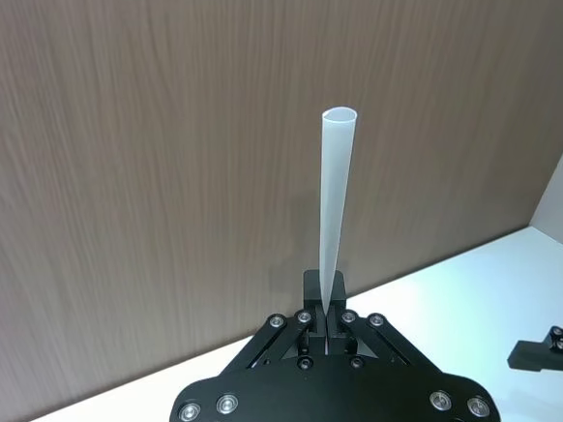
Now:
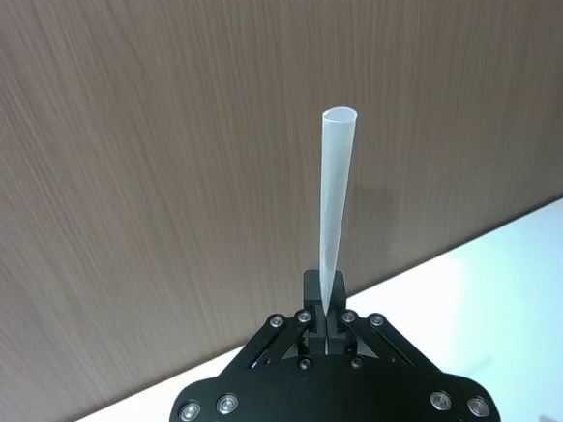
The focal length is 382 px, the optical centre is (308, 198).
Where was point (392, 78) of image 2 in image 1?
[372, 130]
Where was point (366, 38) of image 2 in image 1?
[357, 95]
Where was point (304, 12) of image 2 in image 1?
[311, 69]
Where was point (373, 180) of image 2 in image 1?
[345, 212]
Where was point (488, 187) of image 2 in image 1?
[437, 225]
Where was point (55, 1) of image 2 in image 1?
[109, 40]
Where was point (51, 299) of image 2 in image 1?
[45, 297]
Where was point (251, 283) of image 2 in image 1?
[227, 294]
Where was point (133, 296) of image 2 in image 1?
[120, 299]
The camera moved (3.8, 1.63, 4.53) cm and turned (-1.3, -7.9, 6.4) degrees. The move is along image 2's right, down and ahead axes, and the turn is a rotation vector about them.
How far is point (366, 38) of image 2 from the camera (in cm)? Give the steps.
In image 1: (357, 95)
Lens distortion: small
With the camera's turn undone = (357, 95) rotated by (1.3, 7.9, -6.4) degrees = (399, 75)
Parallax in y = 75 - 38 = 37 px
Pixels from centre = 75 - 198 = -123 px
Depth = (focal length * move down - pixels from centre * move ahead) / parallax = (382 * 1.63 - (-123) * 4.53) / 37 = (622.66 - (-557.19)) / 37 = 1179.85 / 37 = 31.9 cm
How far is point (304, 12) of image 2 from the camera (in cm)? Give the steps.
In image 1: (311, 69)
Lens distortion: small
With the camera's turn undone = (311, 69) rotated by (1.3, 7.9, -6.4) degrees = (349, 56)
Parallax in x = 349 - 304 = 45 px
Pixels from centre = 349 - 308 = 41 px
Depth = (focal length * move right - pixels from centre * move ahead) / parallax = (382 * 3.8 - 41 * 4.53) / 45 = (1451.6 - 185.73) / 45 = 1265.87 / 45 = 28.1 cm
